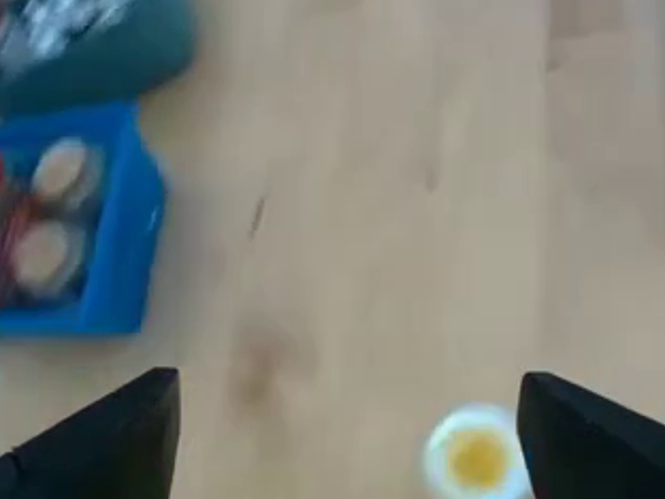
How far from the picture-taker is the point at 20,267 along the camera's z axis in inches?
12.25

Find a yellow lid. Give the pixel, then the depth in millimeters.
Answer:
(478, 465), 170 millimeters

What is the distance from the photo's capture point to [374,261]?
0.32 m

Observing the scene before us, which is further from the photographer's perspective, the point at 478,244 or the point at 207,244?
the point at 207,244

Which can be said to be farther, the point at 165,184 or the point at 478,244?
the point at 165,184

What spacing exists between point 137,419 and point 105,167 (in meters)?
0.27

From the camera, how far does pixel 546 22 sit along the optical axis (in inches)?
13.29

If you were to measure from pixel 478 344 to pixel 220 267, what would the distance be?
0.13 meters

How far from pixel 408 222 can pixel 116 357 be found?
162 mm

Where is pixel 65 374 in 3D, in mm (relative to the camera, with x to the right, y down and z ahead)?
(-142, 66, 352)

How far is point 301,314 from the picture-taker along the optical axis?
1.044 ft

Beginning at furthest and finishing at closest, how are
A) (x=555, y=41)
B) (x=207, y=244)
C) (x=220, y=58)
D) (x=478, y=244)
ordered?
(x=220, y=58)
(x=207, y=244)
(x=555, y=41)
(x=478, y=244)

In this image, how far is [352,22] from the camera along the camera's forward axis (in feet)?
1.25

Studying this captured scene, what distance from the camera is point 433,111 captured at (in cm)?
33.9

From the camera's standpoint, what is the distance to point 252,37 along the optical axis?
0.41 metres

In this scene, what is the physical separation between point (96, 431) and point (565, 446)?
6.0cm

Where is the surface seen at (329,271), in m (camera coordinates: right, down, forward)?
(-0.002, 0.011, 0.322)

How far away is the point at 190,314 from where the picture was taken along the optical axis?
340mm
